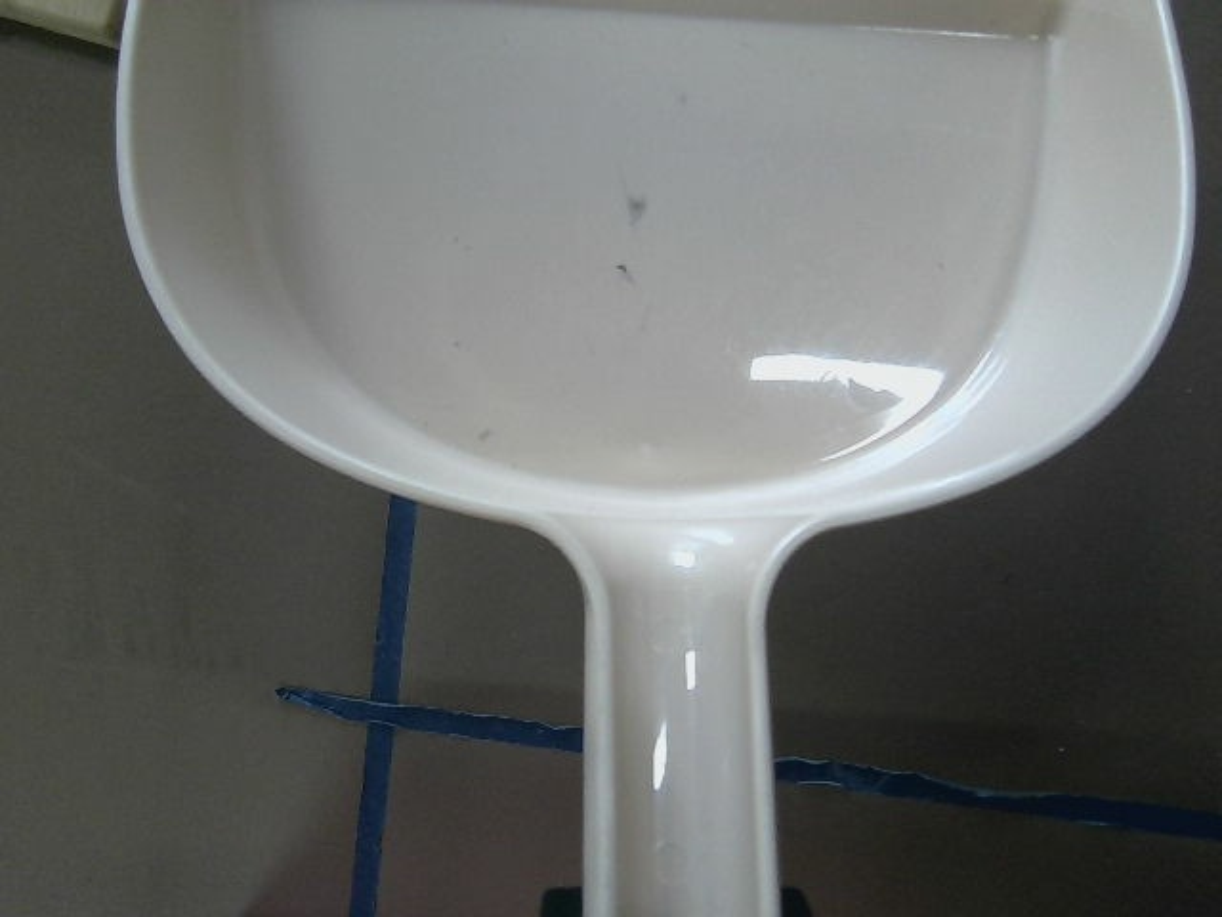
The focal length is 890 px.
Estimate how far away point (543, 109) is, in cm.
21.2
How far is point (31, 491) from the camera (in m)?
0.329
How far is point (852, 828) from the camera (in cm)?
31.7
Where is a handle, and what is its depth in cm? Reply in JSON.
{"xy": [680, 822], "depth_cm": 13.0}
